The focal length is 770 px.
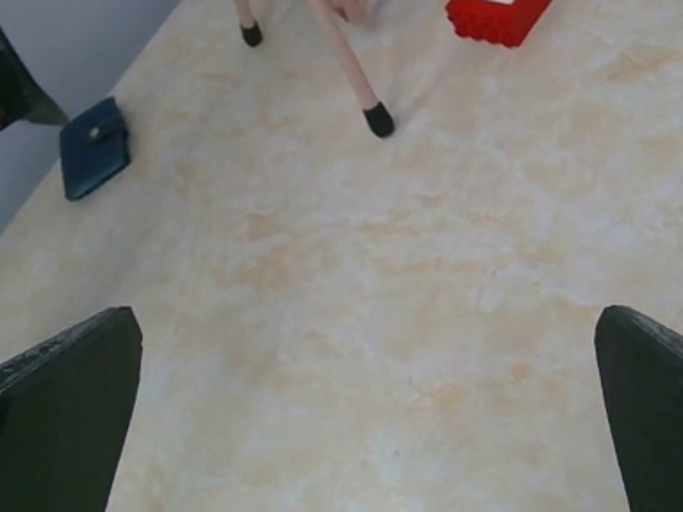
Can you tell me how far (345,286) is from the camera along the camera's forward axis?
1.830 ft

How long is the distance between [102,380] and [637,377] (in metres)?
0.09

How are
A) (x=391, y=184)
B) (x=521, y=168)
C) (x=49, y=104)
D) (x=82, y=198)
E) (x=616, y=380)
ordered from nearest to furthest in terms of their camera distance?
(x=616, y=380)
(x=521, y=168)
(x=391, y=184)
(x=49, y=104)
(x=82, y=198)

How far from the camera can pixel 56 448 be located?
112 mm

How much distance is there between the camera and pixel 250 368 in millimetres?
562

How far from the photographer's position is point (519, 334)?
47.2 cm

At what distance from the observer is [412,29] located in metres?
0.67

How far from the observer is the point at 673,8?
1.779 feet

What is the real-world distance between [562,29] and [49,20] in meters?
0.56

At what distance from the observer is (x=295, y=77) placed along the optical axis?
0.71 m

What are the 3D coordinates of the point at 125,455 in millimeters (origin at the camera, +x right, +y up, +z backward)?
(-156, -144, -577)

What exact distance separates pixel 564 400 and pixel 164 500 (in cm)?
27.9

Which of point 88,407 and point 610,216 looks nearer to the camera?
point 88,407

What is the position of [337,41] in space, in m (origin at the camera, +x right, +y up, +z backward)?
(-0.002, 0.161, -0.575)

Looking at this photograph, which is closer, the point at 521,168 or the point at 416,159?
the point at 521,168

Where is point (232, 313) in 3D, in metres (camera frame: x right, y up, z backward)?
(-0.082, -0.043, -0.597)

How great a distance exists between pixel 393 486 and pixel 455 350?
0.297 feet

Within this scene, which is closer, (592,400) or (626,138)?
(592,400)

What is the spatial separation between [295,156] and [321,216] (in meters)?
0.08

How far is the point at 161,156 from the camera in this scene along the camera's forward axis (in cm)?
74.9

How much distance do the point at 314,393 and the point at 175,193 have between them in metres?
0.27

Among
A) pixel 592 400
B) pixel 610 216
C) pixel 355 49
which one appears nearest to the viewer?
pixel 592 400

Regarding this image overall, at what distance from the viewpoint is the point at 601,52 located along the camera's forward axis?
55.4cm
